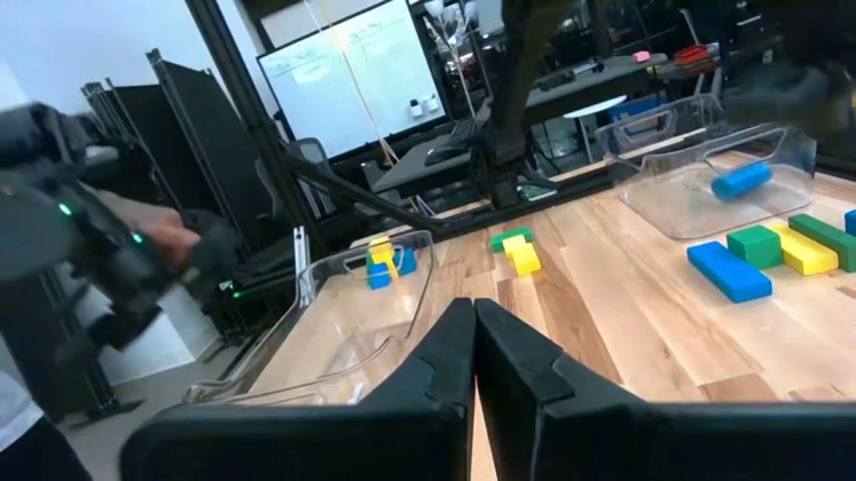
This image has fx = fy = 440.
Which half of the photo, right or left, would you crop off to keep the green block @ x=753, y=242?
left
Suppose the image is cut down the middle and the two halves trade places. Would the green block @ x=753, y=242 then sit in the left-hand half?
yes
